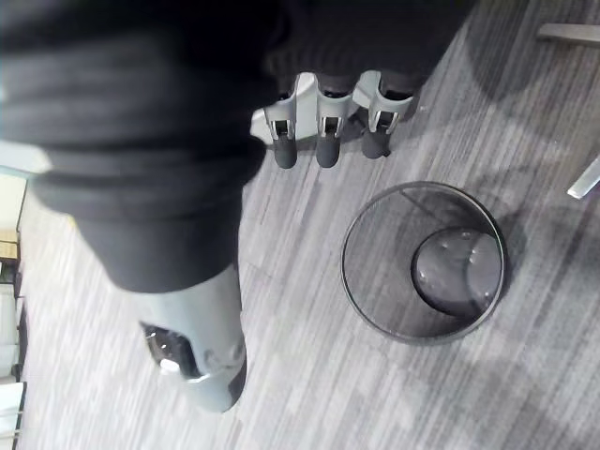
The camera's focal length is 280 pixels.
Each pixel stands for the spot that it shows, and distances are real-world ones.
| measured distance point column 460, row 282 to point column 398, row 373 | 22.6 cm |
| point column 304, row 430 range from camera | 69.6 cm |
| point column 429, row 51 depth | 6.6 cm |
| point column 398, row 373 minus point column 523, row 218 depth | 8.8 cm |
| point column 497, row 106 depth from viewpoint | 54.7 cm |
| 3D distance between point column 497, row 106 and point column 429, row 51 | 63.8 cm |
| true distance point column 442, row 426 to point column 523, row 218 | 40.0 cm |
